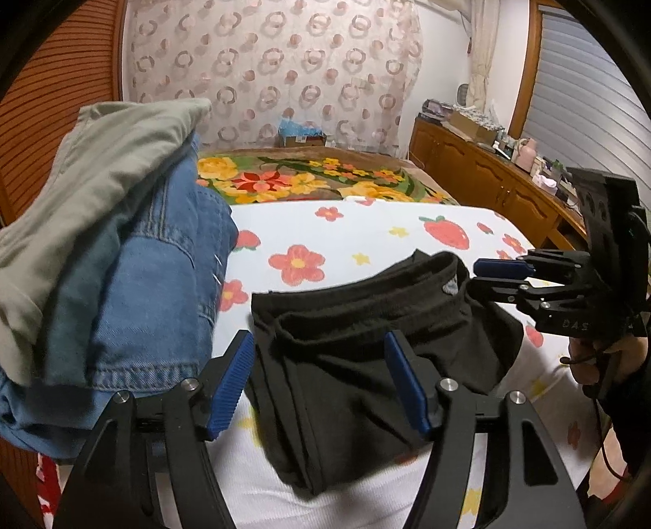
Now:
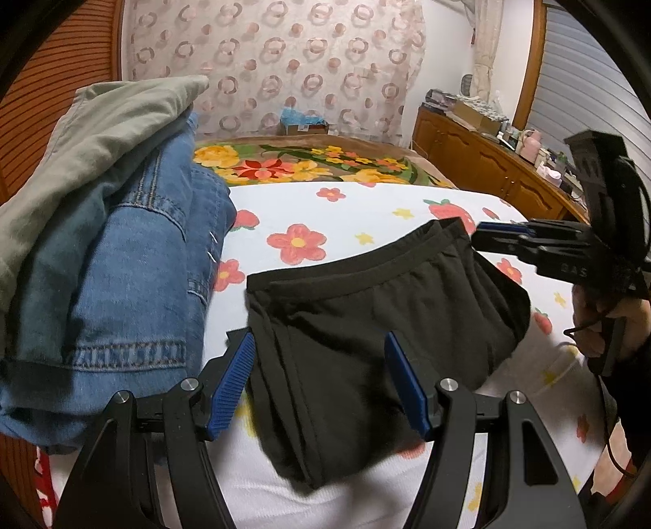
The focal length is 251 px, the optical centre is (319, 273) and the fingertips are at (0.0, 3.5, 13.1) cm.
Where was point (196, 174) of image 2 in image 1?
[199, 196]
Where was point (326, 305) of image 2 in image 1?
[325, 325]
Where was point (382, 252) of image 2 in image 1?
[380, 280]
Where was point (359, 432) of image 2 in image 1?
[358, 444]
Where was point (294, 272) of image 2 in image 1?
[297, 295]
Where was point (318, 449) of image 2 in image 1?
[319, 458]
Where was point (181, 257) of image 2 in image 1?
[192, 285]
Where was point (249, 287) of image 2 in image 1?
[253, 306]
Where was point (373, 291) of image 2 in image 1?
[369, 312]
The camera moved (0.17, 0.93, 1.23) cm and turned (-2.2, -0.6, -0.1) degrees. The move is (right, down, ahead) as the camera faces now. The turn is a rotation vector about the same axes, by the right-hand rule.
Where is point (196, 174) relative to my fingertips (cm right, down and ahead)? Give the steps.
Same point in image 1: (199, 196)
Lens distortion: too large to triangulate
Depth: about 20.5 cm
Right of the camera: about -11.7 cm
Down from the camera: about -9.4 cm
Offset = (right, down, depth) - fingertips = (-11.7, -9.4, 20.5) - (0.0, 3.5, 13.1) = (-11.7, -12.9, 7.4) cm
Is that point where the fingertips would close? no
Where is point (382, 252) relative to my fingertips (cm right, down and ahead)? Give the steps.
Same point in image 1: (380, 280)
Lens distortion: too large to triangulate
Depth: about 18.4 cm
Right of the camera: about 4.8 cm
Down from the camera: about -1.6 cm
Offset = (right, down, depth) - fingertips = (4.8, -1.6, 18.4) - (0.0, 3.5, 13.1) = (4.8, -5.1, 5.3) cm
Is that point where the fingertips would close? no
